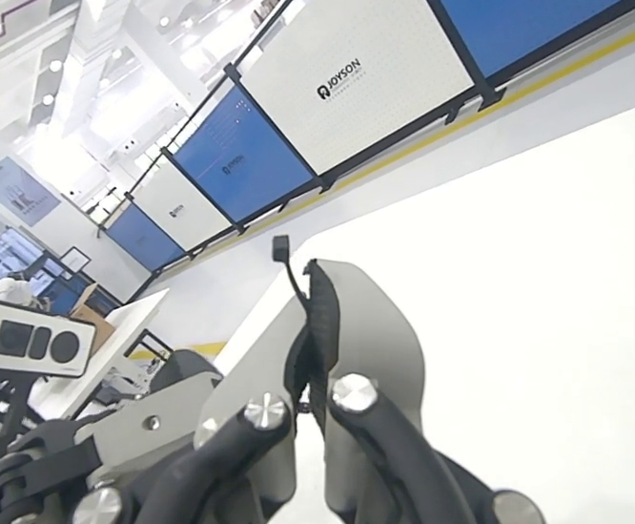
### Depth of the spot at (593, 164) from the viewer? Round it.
14 inches

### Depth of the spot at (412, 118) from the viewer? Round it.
101 inches

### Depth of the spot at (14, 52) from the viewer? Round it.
178 inches

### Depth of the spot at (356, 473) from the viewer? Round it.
3 inches

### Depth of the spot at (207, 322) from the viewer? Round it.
118 inches

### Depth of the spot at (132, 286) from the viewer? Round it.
182 inches

